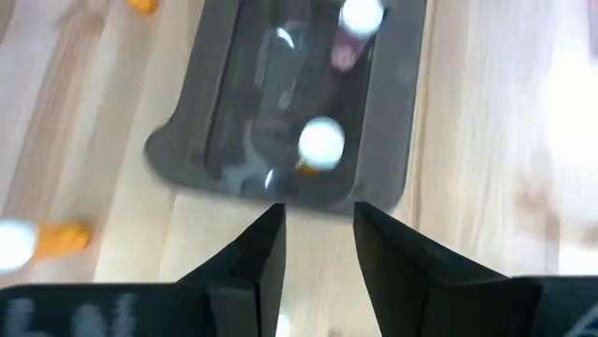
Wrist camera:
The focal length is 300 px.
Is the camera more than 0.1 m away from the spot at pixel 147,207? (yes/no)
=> Yes.
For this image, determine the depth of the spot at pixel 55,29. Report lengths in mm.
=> 251 mm.
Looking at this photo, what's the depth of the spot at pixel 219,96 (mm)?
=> 248 mm.
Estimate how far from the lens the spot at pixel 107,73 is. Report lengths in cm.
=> 24.7 cm.
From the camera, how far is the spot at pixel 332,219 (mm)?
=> 237 mm.
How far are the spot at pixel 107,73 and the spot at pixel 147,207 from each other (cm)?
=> 11.6 cm.
